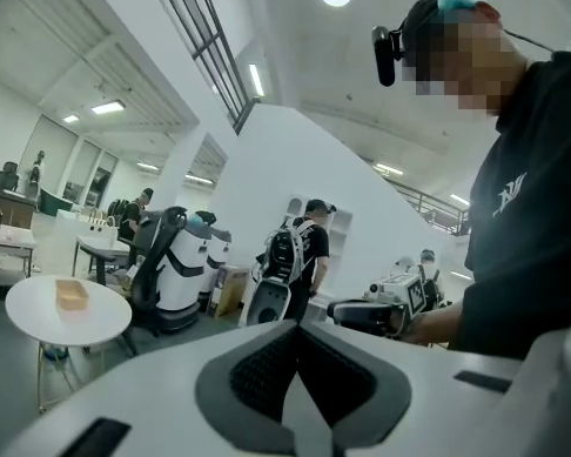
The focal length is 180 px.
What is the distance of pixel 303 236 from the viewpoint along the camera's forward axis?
1416mm

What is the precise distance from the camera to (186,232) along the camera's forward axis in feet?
4.741

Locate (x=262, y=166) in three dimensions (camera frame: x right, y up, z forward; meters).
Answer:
(-0.382, 1.034, 2.875)

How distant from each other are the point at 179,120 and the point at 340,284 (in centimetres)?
381.3

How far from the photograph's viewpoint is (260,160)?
2909 mm

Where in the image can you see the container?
(71,294)

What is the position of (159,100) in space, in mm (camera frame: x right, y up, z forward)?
(-1983, 2016, 2148)

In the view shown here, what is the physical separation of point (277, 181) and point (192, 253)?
173.5 centimetres

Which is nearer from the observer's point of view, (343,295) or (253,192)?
(343,295)

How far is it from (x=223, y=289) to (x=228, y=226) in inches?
42.23

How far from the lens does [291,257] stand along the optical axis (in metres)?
1.350

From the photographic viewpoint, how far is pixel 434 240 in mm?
2406

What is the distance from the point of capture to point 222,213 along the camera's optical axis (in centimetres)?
280.1

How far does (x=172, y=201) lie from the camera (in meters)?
2.132

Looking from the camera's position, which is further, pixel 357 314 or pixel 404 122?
pixel 404 122

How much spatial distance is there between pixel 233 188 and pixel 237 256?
1124 millimetres

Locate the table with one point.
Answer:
(98,317)

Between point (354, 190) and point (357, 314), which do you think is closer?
point (357, 314)

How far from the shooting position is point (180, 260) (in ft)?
4.683
